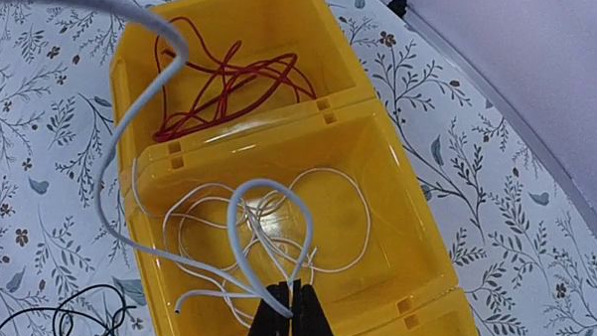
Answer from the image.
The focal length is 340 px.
Gripper needs to go left or right to reach the yellow plastic bin seen at (404,270)?
Right.
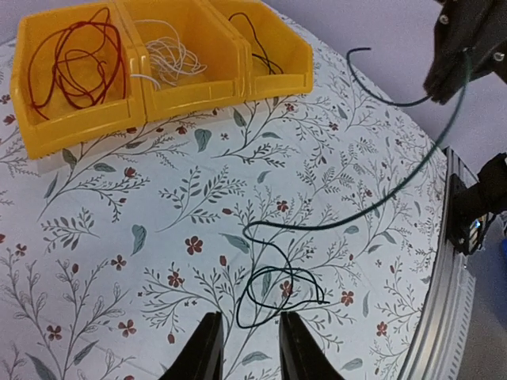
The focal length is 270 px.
Gripper needs to go left or right to reach the yellow plastic bin seen at (219,86)?
Left.
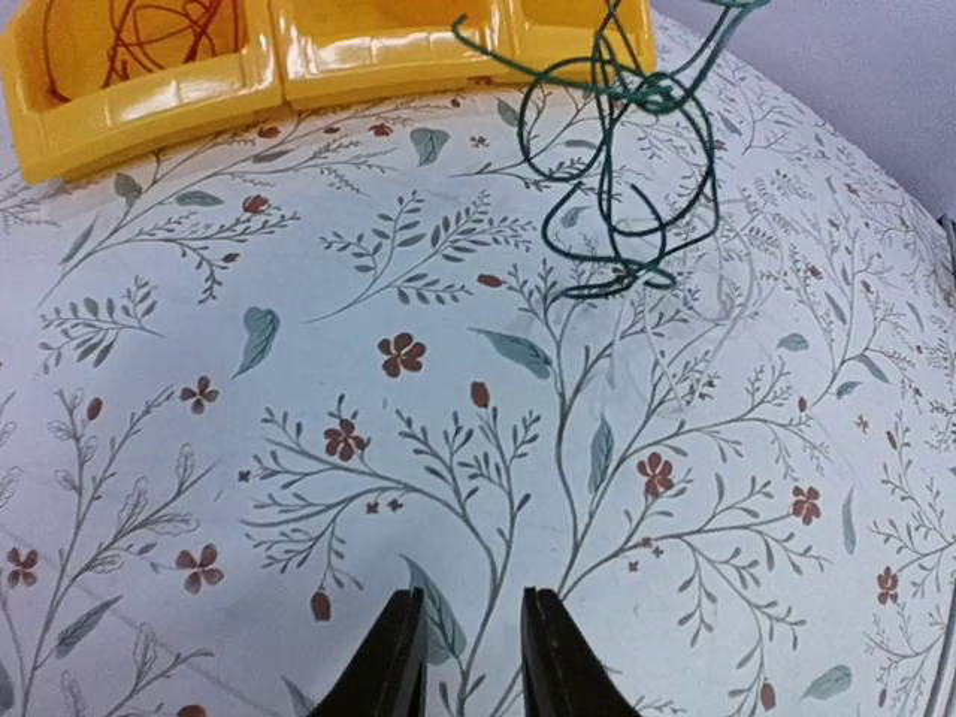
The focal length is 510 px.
Gripper needs to go left or right to reach the yellow tray seen at (94,97)?
Left.
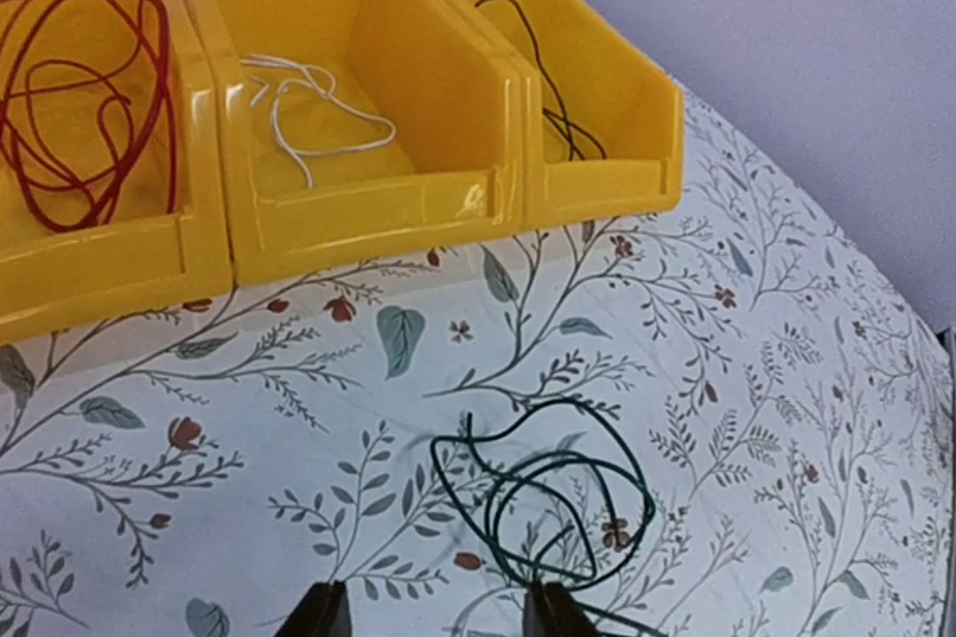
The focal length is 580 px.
Gripper needs to go left or right to reach the yellow plastic bin seen at (343,7)?
Left.
